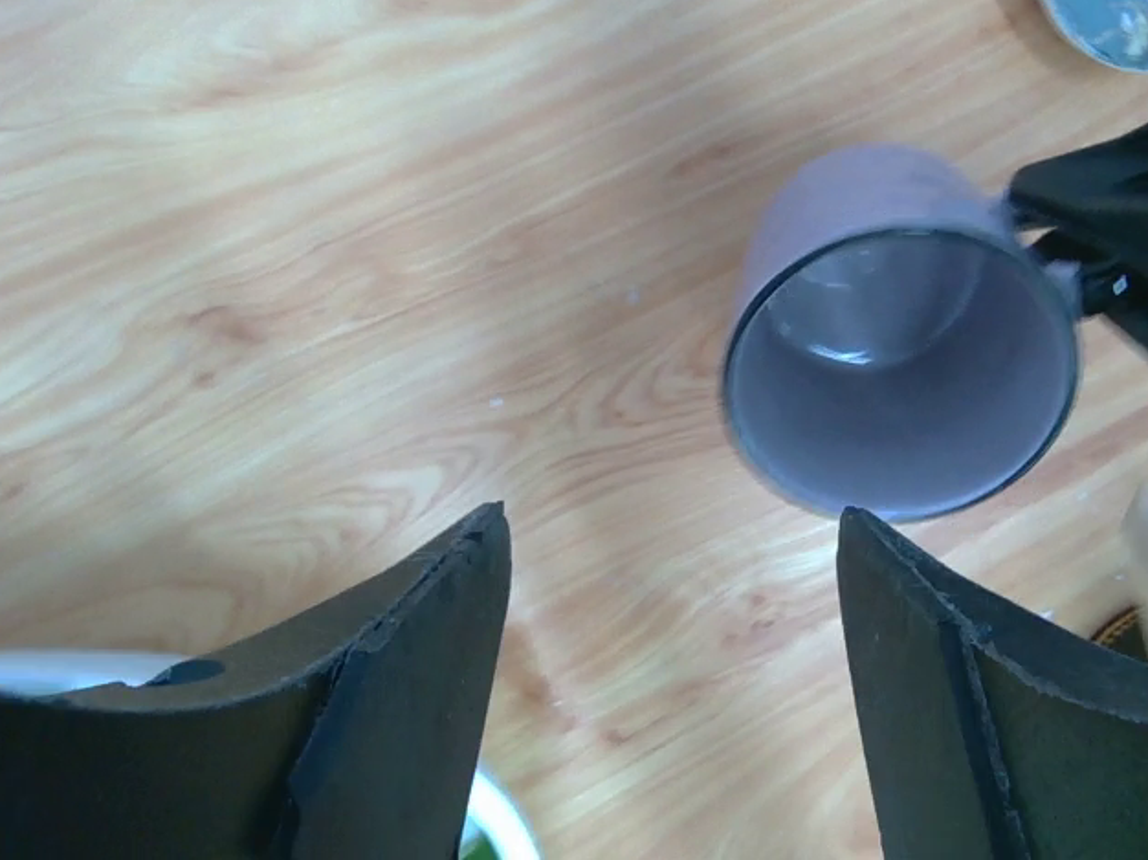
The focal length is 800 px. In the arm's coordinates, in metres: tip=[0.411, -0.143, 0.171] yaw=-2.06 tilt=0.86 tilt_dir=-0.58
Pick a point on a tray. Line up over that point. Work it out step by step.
Tray: pixel (1143, 24)
Spot straight below the gripper: (627, 459)
Error right in the picture ≈ 0.201 m
Error up in the picture ≈ 0.175 m
Picture right, in the arm's axes = (cos(yaw), sin(yaw)) = (cos(-2.06), sin(-2.06)) = (-0.470, -0.883)
Picture up, in the arm's axes = (-sin(yaw), cos(yaw)) = (0.883, -0.470)
Move = error right × picture right + error up × picture up = 0.201 × (-0.470, -0.883) + 0.175 × (0.883, -0.470) = (0.060, -0.260) m
Goal = tip + move = (0.411, -0.143) + (0.060, -0.260) = (0.471, -0.403) m
Distance to move = √(0.060² + (-0.260)²) = 0.267 m
Lined up before moving (within 0.02 m)? 0.267 ≥ 0.02, so no
